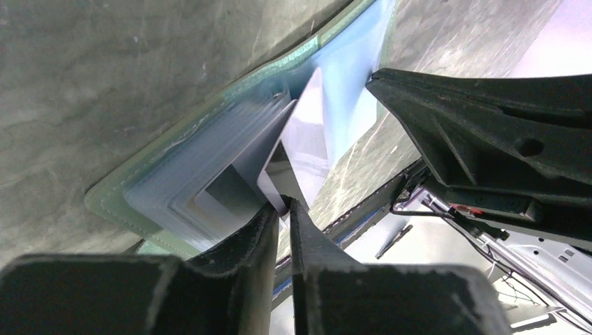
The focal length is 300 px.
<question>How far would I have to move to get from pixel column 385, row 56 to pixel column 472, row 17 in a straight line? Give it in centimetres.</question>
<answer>~12.3 centimeters.</answer>
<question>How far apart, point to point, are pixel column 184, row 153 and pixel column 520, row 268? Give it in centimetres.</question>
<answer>~88.6 centimeters.</answer>
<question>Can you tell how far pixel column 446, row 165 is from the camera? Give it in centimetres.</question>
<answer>~17.9 centimeters.</answer>
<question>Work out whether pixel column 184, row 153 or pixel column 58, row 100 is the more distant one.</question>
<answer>Pixel column 184, row 153.</answer>
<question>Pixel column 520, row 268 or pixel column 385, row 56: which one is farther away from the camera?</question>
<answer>Pixel column 520, row 268.</answer>
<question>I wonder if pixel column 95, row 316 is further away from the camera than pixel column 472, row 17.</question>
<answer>Nope.</answer>
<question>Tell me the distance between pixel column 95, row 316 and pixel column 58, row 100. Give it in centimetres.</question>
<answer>~6.8 centimeters.</answer>
